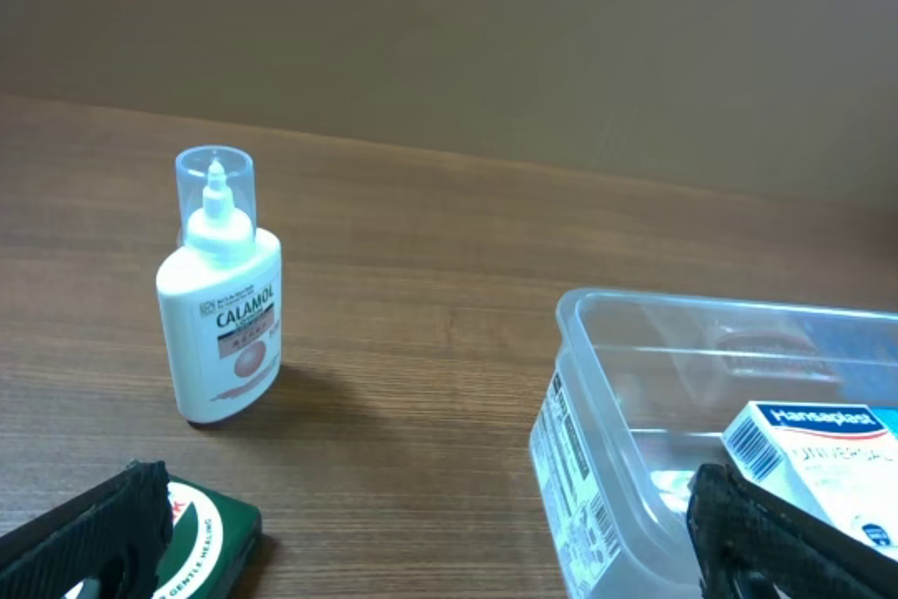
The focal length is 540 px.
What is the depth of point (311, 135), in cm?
57.3
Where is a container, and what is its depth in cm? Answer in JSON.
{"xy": [667, 360], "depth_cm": 29.0}
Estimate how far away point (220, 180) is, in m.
0.217
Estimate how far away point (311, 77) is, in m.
0.542
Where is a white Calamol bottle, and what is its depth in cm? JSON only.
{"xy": [220, 275], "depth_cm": 22.9}
